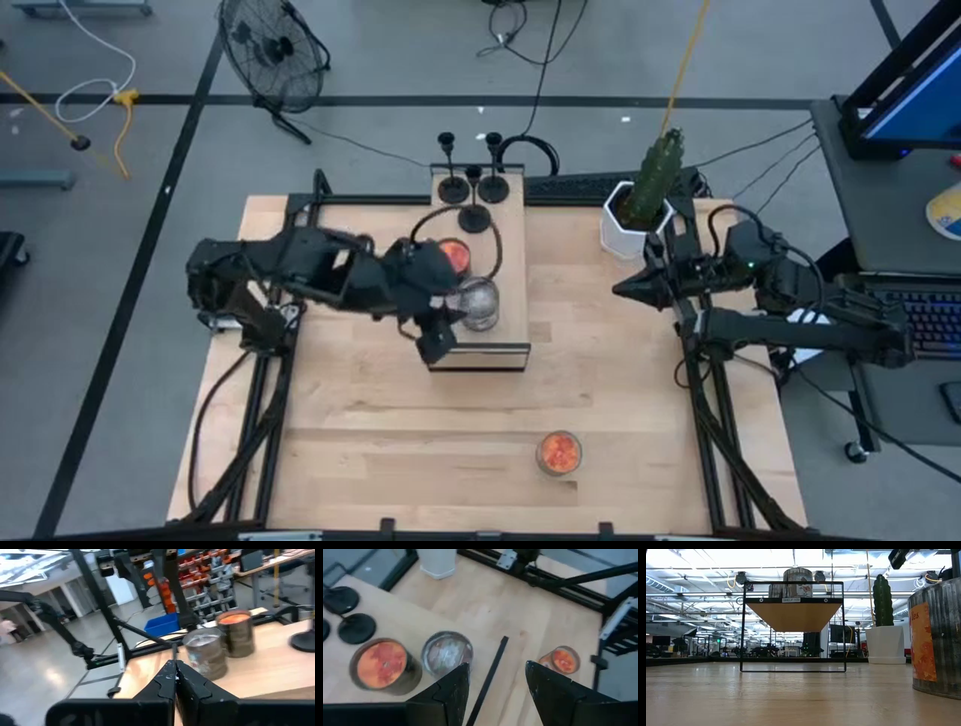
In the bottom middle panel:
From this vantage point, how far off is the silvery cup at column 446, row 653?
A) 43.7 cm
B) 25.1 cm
B
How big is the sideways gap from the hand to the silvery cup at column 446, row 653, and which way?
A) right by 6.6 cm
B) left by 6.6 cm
B
